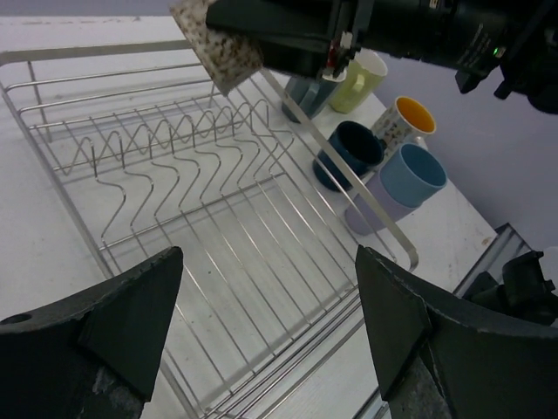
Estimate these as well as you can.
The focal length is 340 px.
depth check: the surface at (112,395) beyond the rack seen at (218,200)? No.
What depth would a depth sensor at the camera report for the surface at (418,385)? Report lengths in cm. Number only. 8.9
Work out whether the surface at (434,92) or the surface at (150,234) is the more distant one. surface at (434,92)
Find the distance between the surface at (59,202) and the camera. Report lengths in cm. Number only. 37.8
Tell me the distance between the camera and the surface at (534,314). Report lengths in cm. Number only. 44.4
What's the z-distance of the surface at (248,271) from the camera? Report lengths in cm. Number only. 43.4
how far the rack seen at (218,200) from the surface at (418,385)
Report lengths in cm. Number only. 40.4
